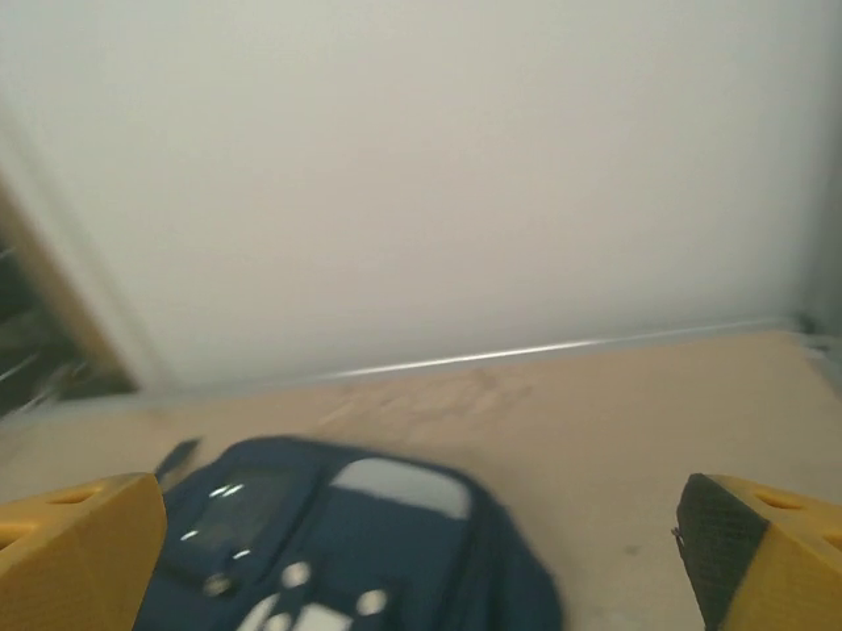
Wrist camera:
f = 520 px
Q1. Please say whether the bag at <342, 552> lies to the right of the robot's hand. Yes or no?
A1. no

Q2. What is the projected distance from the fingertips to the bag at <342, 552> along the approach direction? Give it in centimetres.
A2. 18.1 centimetres

